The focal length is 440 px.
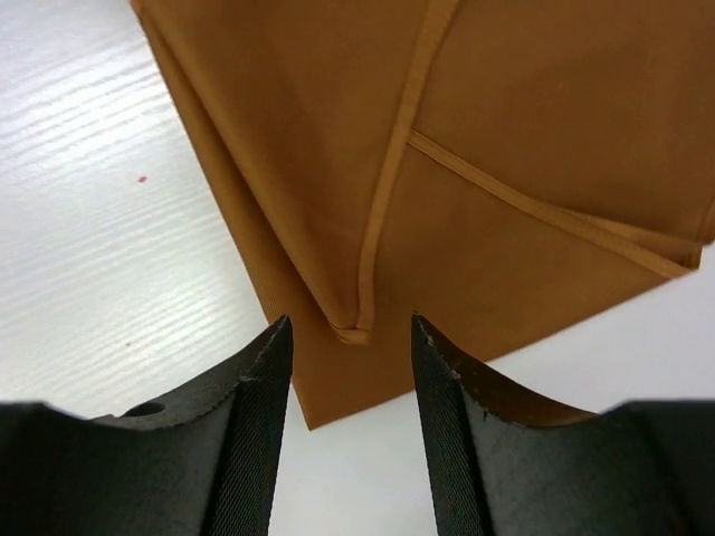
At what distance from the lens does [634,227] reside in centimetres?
24.5

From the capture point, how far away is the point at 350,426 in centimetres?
24.5

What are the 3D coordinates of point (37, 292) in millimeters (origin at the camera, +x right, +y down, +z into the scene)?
(-151, 11, 205)

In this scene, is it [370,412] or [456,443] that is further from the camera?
[370,412]

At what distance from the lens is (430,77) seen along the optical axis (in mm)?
210

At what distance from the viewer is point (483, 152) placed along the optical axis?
22.2 cm

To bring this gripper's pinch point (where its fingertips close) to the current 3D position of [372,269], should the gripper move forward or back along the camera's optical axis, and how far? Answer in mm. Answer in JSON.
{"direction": "forward", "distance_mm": 75}

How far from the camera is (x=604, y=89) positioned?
8.93 inches

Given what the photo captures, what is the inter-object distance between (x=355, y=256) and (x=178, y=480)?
170 millimetres

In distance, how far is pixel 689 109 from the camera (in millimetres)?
238

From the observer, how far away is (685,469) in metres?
0.032

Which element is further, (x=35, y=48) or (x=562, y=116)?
(x=562, y=116)

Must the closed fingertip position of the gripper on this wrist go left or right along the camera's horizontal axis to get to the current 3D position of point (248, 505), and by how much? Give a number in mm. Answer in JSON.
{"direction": "left", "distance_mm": 20}

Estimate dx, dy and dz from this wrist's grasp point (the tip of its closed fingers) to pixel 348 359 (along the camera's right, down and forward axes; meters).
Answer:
(-0.002, 0.026, 0.079)

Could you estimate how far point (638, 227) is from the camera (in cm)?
24.7

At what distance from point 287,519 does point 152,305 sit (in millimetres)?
146

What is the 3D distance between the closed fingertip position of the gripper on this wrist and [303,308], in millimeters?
74

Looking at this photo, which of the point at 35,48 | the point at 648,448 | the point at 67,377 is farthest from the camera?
the point at 67,377

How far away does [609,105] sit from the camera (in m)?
0.229

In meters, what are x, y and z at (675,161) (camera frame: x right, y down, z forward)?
(0.180, -0.061, 0.243)

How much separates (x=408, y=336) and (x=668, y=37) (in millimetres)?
209

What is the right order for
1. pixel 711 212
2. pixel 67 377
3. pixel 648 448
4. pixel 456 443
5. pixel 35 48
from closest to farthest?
pixel 648 448 → pixel 456 443 → pixel 35 48 → pixel 67 377 → pixel 711 212

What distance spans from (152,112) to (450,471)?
0.192m

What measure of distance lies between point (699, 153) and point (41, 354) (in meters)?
0.366

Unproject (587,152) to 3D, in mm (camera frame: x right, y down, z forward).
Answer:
(125, -63, 233)

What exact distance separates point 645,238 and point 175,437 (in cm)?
27.2

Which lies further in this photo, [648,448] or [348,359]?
[348,359]
